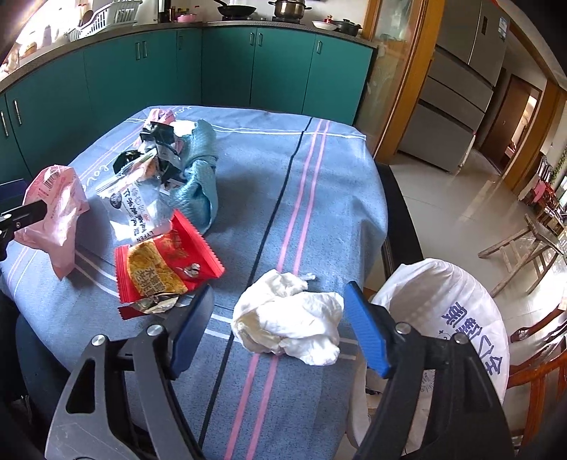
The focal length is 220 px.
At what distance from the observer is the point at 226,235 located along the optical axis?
0.204m

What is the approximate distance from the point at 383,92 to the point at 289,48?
0.739 m

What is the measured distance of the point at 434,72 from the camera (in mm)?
925

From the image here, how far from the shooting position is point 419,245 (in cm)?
89.5

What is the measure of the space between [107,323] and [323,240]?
0.216 m

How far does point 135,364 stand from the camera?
0.157 ft

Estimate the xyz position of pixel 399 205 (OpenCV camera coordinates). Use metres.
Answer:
(0.652, -0.130, 1.064)

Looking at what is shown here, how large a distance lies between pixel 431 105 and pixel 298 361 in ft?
5.941

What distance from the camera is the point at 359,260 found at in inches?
7.72

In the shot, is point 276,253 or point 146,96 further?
point 146,96

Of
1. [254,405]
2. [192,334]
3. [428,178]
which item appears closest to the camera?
[192,334]

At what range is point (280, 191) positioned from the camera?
253 millimetres

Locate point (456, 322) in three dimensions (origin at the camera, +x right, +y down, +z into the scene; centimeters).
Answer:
(28.0, 14.9, 23.8)

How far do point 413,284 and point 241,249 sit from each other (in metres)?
0.206

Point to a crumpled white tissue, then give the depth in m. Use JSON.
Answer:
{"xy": [290, 322], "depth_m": 0.118}

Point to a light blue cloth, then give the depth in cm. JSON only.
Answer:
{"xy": [198, 188], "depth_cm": 18.7}

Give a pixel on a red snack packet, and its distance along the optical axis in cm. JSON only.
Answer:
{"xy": [166, 262], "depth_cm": 14.8}

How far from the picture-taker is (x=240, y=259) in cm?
18.9

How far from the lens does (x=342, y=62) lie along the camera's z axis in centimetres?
118.4

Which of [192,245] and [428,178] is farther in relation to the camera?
[428,178]
